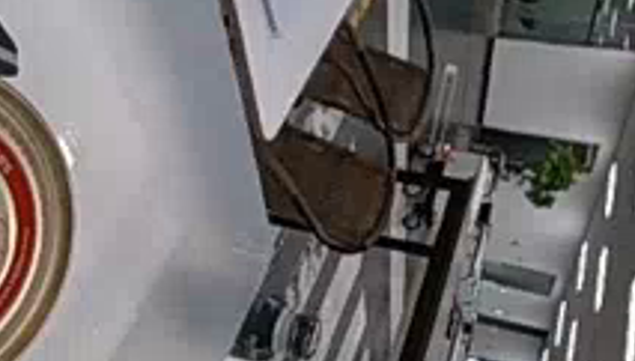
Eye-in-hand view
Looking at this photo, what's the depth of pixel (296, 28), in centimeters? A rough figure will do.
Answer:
approximately 109 cm
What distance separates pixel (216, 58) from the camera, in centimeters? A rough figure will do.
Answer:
approximately 41 cm
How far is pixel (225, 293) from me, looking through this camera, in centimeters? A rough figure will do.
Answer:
approximately 52 cm
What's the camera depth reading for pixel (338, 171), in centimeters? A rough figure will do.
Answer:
approximately 185 cm
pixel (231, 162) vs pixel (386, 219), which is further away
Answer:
pixel (386, 219)
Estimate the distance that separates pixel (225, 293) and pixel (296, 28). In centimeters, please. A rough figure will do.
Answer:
approximately 66 cm
